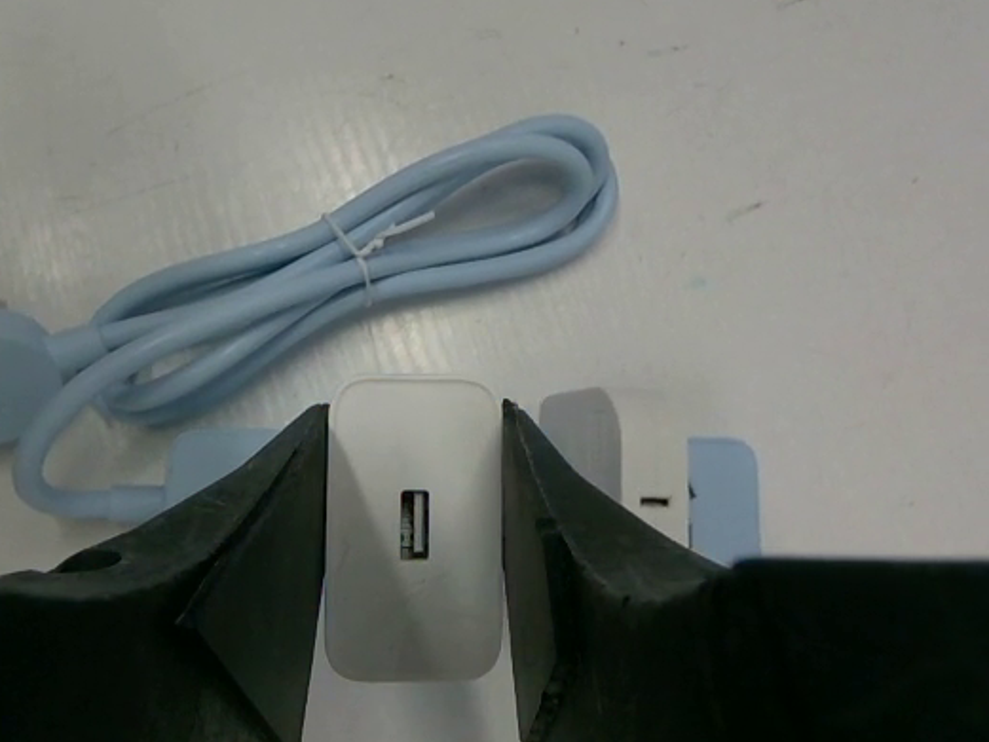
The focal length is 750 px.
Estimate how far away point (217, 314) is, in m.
0.21
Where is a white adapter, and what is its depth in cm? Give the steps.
Pixel: (416, 441)
Edge pixels: (413, 378), (413, 680)
Span in pixels = 680 - 378 = 302 px
True span ≈ 5.3 cm
Depth = focal length × true span / span in pixels = 750 × 5.3 / 302 = 13.2 cm
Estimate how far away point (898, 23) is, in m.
0.28
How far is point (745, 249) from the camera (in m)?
0.26
